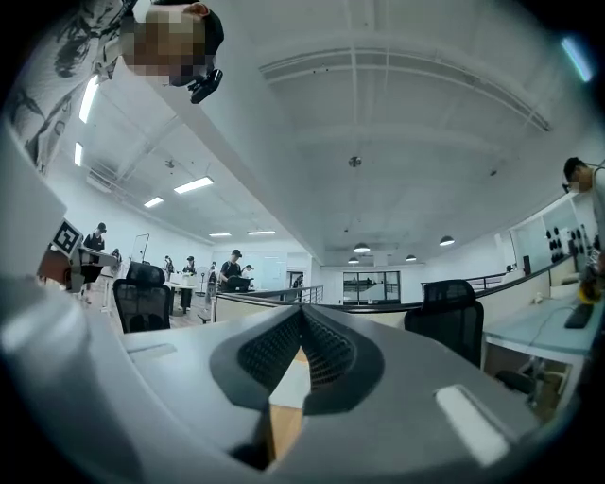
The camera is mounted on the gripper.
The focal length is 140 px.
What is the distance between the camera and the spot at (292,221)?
225.8 cm.
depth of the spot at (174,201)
About 324.9 cm from the camera.
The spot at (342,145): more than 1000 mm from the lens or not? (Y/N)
Y
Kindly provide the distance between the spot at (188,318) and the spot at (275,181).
Roughly 342.4 cm in a straight line.
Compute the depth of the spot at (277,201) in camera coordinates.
Depth: 178.0 cm.
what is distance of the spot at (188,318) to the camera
Around 242.7 cm.
